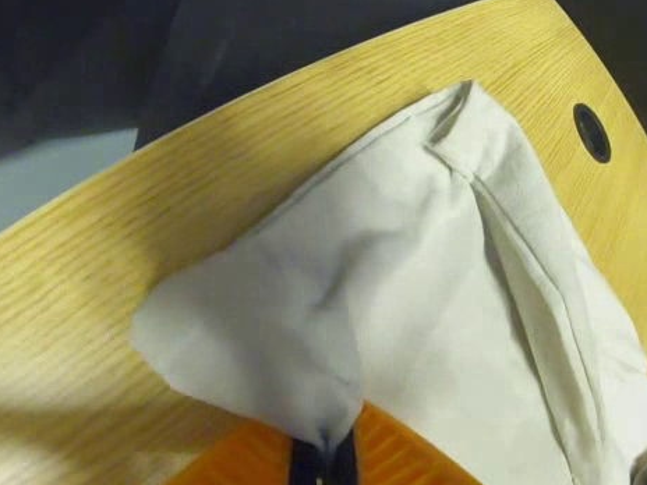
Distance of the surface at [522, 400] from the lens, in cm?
around 19.5 centimeters

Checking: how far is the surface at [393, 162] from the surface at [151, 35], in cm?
around 42.6 centimeters

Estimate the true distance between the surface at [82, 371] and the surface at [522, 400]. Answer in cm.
around 19.4 centimeters

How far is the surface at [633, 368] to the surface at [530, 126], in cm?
around 21.6 centimeters

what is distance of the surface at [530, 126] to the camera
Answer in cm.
around 29.2 centimeters

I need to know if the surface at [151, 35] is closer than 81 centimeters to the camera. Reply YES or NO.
YES

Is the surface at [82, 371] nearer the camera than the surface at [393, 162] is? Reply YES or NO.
YES

